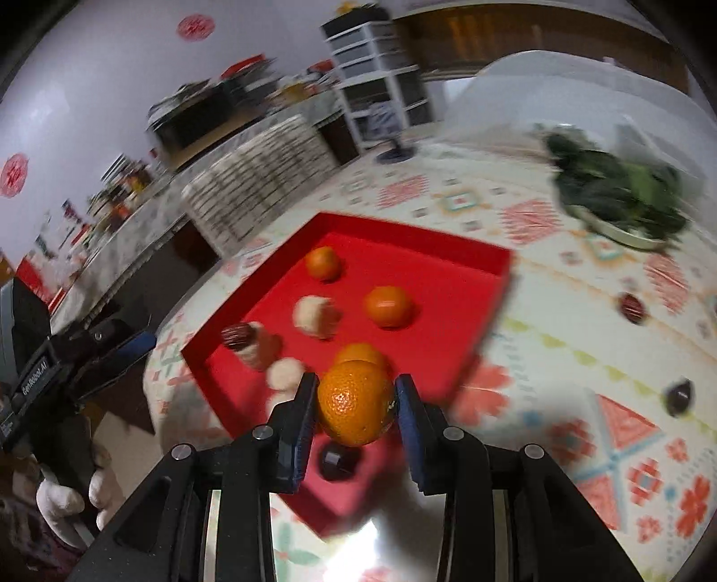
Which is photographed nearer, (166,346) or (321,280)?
(321,280)

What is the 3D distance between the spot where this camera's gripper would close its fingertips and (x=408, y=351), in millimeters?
83

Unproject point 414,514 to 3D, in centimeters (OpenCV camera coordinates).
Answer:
(3.6, 12.4, 12.9)

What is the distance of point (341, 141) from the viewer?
1.390m

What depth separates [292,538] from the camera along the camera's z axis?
0.447 ft

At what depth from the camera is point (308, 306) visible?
223mm

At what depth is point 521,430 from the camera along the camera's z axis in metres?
0.139

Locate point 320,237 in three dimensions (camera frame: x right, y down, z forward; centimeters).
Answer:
(-4.3, -9.0, 33.6)

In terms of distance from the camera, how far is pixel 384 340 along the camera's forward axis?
0.708ft

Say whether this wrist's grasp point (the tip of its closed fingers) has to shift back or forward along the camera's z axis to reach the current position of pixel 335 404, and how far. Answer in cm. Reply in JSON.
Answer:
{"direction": "back", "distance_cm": 3.1}

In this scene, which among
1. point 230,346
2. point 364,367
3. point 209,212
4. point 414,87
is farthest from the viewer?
point 414,87

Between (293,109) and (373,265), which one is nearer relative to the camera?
(373,265)

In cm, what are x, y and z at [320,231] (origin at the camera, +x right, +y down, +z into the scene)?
(-4.2, -9.7, 33.1)

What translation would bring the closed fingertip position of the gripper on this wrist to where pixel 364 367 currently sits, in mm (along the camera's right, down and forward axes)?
(3, -13, -22)

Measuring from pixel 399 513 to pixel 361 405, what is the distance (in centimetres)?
9.9

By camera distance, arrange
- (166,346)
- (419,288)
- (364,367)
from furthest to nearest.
1. (166,346)
2. (419,288)
3. (364,367)

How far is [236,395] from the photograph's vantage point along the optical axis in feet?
0.750

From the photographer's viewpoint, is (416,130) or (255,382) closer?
(255,382)

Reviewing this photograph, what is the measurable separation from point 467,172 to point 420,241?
200mm

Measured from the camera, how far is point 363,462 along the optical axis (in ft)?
0.523

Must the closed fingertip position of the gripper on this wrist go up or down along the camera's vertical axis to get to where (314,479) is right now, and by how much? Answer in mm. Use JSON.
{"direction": "down", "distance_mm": 79}

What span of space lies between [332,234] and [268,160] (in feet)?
1.342

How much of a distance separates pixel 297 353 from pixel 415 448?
0.174 m

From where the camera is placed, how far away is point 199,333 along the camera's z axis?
256 mm

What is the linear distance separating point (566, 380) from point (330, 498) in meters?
0.179

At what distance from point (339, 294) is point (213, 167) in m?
0.507

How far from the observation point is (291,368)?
20.4cm
